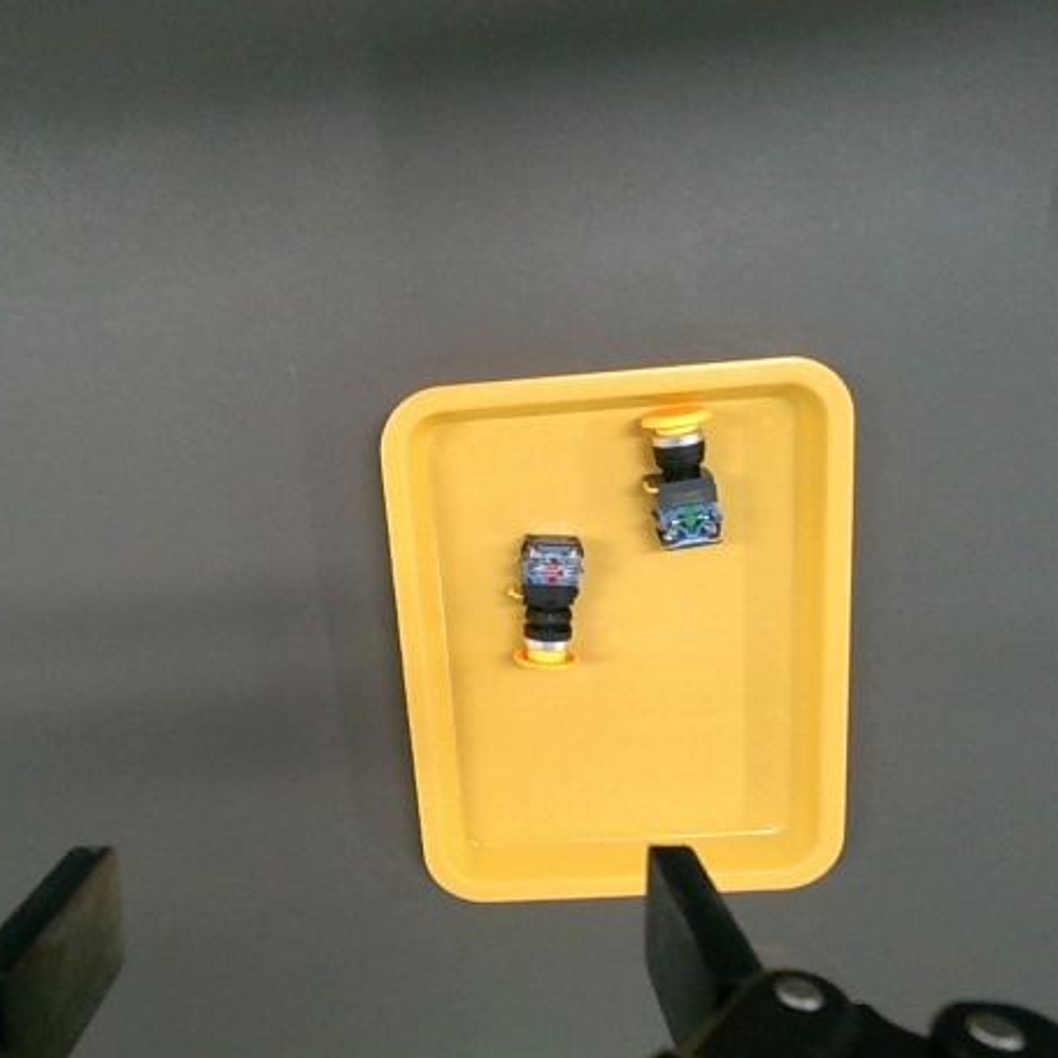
true width of the yellow tray: 26 centimetres
the yellow tray camera distance: 58 centimetres
